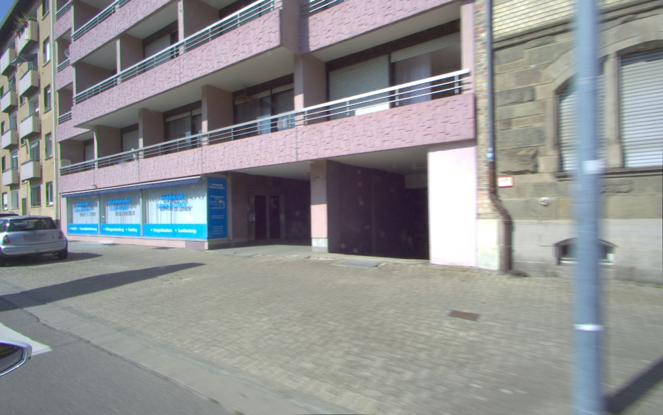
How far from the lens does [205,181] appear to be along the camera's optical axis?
1225cm

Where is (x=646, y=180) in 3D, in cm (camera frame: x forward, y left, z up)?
(542, -504, 52)

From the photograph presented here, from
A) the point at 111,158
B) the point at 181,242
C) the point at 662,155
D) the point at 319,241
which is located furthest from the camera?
the point at 111,158

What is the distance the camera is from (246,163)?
1062cm

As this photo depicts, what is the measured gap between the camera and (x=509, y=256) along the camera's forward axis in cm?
634

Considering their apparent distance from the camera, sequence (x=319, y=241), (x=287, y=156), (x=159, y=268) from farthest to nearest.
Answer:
(x=319, y=241), (x=287, y=156), (x=159, y=268)

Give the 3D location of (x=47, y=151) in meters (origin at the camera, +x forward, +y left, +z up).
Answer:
(21.15, 17.75, 3.72)

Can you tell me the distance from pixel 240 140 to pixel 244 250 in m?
4.23

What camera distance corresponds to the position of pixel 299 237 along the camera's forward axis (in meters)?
16.0

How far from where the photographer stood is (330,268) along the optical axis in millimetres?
7773

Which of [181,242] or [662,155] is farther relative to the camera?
[181,242]

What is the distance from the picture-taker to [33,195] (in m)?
23.3

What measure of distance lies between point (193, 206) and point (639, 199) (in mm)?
12388

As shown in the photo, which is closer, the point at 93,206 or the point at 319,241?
the point at 319,241

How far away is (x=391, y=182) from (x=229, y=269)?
7826mm

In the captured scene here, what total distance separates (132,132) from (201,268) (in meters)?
12.2

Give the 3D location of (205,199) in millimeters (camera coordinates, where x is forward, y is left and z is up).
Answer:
(12269, 4578, 494)

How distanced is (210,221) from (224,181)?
5.03 feet

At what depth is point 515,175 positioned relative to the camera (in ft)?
21.2

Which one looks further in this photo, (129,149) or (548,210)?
(129,149)

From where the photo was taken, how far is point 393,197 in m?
13.9

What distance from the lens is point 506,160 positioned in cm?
648

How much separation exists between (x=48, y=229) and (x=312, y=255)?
27.5 feet
